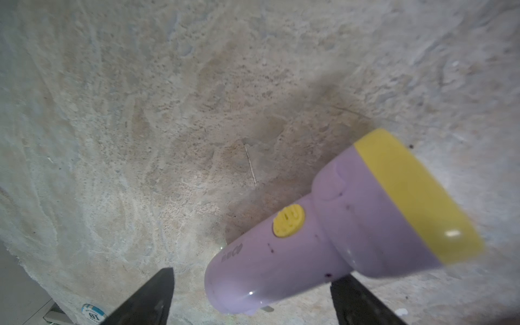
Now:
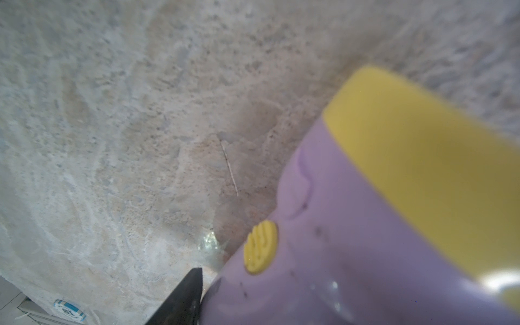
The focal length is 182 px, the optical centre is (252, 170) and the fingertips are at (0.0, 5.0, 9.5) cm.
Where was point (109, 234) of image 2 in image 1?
[148, 229]
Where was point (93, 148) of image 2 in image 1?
[147, 156]
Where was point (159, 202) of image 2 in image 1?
[194, 196]
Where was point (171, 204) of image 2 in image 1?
[203, 197]
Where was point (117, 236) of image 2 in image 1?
[154, 230]
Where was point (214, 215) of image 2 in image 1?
[237, 204]
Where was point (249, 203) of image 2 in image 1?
[264, 191]
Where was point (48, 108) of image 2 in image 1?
[119, 128]
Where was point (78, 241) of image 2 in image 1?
[119, 239]
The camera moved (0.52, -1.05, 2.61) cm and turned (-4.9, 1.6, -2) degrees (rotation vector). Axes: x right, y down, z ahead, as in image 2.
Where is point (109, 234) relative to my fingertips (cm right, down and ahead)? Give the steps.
Match in image 1: (148, 229)
Lens distortion: small
Without the rotation = (148, 229) rotated by (4.9, -1.6, 2) degrees = (142, 209)
Shift in x = 142 - 109 = 33 px
Pixels from centre = 142 - 252 = -110 px
Depth = (focal length × move right - pixels from centre × move ahead) / shift = (182 × 0.52 - (-110) × 2.61) / 33 = (94.64 - (-287.1)) / 33 = 381.74 / 33 = 11.6 cm
Right of the camera ≈ -9.1 cm
Down from the camera ≈ 3.8 cm
From the fingertips = (right, down, depth) - fingertips = (-9.1, 3.8, 11.6) - (0.0, 5.0, 9.5) = (-9.1, -1.2, 2.1) cm
Would the fingertips close on that exact spot? no
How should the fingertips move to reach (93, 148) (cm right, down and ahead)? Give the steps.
Match in image 1: (147, 156)
Lens distortion: small
Without the rotation = (147, 156) rotated by (4.9, -1.6, 2) degrees = (140, 136)
Shift in x = 140 - 93 = 47 px
Pixels from centre = 140 - 252 = -112 px
Depth = (focal length × move right - pixels from centre × move ahead) / shift = (182 × 0.52 - (-112) × 2.61) / 47 = (94.64 - (-292.32)) / 47 = 386.96 / 47 = 8.2 cm
Right of the camera = (x - centre x) × depth / focal length = (93 - 252) × 8.2 / 182 = -7.2 cm
Down from the camera = (y - centre y) × depth / focal length = (148 - 170) × 8.2 / 182 = -1.0 cm
From the fingertips = (right, down, depth) - fingertips = (-7.2, -1.0, 8.2) - (0.0, 5.0, 9.5) = (-7.2, -6.0, -1.3) cm
Would the fingertips close on that exact spot? no
